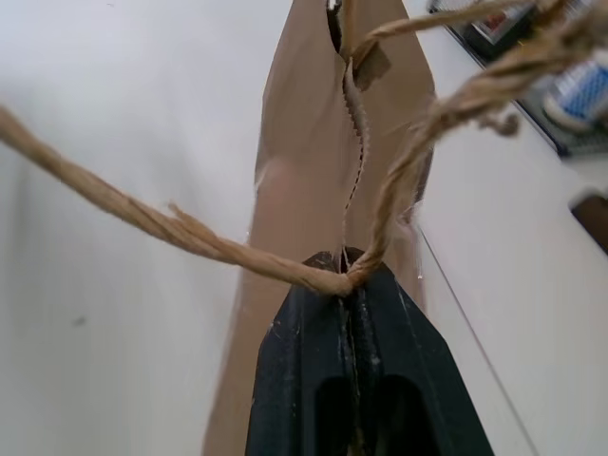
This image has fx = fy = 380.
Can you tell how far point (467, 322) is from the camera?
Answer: 0.249 meters.
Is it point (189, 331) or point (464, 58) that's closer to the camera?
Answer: Point (189, 331).
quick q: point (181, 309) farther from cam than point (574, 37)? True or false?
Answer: True.
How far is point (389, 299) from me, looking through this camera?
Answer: 0.072 meters.
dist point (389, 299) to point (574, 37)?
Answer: 0.054 meters.
